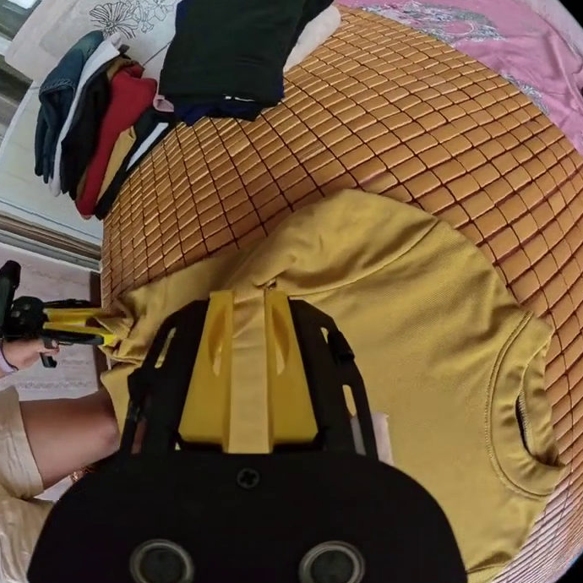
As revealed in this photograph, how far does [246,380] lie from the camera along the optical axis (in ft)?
0.627

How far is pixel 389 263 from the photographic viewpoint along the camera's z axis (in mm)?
175

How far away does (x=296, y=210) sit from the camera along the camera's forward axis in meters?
0.209

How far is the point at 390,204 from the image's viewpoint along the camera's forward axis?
182 millimetres

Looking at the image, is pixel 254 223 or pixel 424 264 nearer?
pixel 424 264

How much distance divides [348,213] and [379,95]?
0.169 metres

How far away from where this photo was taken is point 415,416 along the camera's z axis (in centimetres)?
14.6

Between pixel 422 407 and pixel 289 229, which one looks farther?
pixel 289 229

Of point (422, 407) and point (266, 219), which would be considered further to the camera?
point (266, 219)

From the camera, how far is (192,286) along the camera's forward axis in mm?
235

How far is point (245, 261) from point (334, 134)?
0.164m

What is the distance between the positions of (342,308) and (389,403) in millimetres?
78

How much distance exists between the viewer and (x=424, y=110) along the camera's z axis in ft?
0.616

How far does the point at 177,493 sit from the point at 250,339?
0.163 meters

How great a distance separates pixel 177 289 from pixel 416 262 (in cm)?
23.4

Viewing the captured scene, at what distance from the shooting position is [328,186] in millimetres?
209

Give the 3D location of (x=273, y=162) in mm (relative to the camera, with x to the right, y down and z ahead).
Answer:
(-16, -140, 234)

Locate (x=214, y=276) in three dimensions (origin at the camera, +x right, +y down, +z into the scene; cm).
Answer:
(-7.8, -1.5, 22.9)

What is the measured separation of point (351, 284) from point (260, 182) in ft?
0.478

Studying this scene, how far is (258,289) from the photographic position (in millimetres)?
203

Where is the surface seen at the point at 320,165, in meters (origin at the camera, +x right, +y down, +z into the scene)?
(0.032, -0.123, 0.215)
